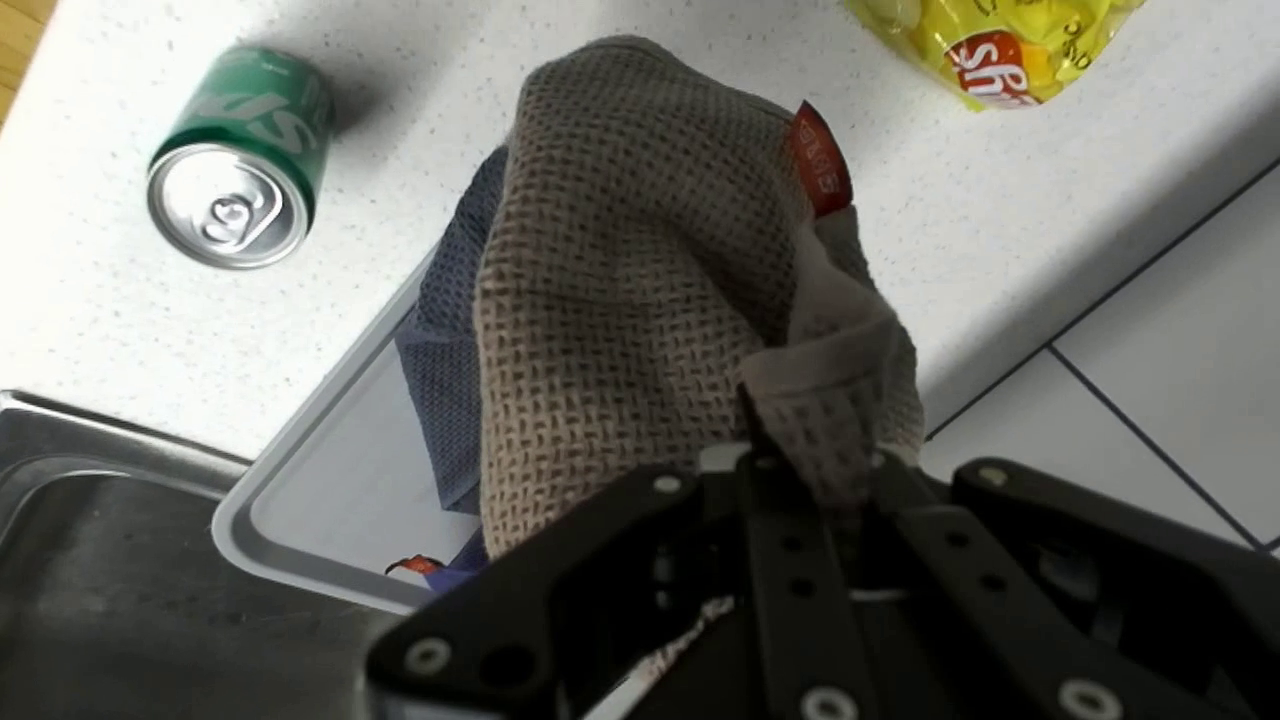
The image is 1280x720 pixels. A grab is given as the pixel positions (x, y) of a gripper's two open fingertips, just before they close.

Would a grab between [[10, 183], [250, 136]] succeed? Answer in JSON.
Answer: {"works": false, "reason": "finger_hits_object"}

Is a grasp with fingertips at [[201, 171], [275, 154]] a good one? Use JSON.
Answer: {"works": false, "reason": "too_narrow"}

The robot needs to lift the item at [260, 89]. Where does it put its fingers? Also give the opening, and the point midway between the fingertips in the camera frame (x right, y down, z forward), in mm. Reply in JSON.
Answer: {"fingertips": [[134, 122], [342, 216]], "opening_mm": 78, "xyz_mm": [-162, -72, 295]}

